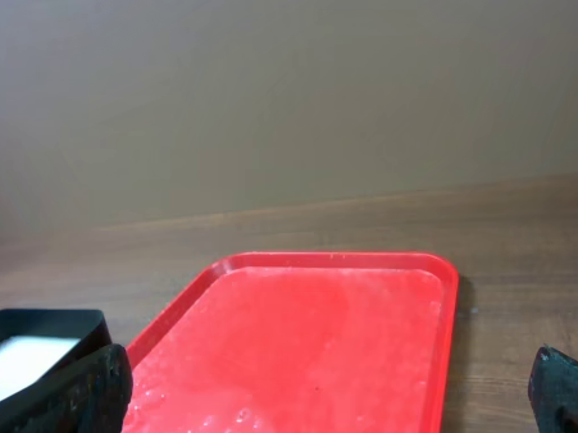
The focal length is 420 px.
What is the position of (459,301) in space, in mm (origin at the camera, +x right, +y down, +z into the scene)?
(156, 78, 366)

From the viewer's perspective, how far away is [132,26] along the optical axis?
61.6cm

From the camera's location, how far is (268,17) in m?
0.551

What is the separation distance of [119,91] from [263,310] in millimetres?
446

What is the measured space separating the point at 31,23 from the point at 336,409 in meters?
0.707

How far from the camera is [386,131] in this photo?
57.1cm

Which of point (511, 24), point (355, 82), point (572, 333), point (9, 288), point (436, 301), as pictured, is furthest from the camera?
point (9, 288)

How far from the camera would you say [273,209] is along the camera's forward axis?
0.673m

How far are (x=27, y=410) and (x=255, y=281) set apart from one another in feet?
1.383

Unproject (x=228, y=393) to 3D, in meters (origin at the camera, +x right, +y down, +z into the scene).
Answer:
(-0.048, 0.145, 0.345)

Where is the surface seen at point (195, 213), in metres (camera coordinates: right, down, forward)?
(-0.159, -0.006, 0.739)

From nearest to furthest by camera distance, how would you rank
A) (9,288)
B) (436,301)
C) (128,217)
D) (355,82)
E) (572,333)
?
(572,333), (436,301), (355,82), (9,288), (128,217)

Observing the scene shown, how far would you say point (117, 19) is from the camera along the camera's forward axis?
61.9cm

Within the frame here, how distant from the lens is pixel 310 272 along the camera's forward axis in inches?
18.65

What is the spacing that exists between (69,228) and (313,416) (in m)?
0.711

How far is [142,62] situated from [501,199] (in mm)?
546

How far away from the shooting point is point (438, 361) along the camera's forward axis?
1.000ft

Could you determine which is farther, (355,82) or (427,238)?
(355,82)

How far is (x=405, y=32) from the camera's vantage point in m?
0.507

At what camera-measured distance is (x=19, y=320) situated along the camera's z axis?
0.501 metres

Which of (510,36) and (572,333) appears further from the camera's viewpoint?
(510,36)

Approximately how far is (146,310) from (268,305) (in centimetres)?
15.6

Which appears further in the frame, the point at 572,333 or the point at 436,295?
the point at 436,295
